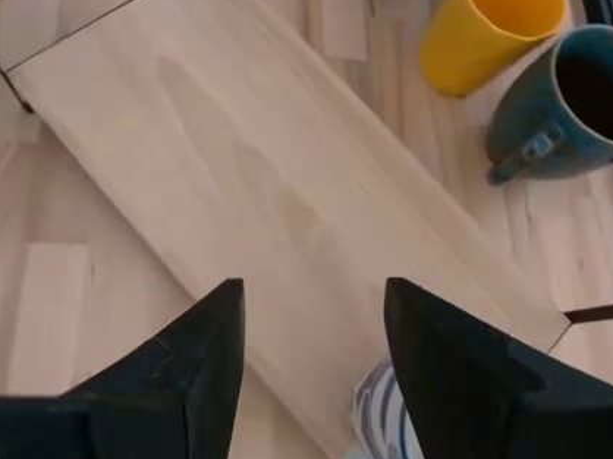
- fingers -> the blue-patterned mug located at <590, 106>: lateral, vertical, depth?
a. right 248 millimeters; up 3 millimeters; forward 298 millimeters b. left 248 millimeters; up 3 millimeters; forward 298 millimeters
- a. right 248 millimeters; up 3 millimeters; forward 298 millimeters
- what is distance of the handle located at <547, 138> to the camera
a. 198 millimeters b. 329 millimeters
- b. 329 millimeters
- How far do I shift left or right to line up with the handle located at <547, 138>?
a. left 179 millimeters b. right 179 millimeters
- b. right 179 millimeters
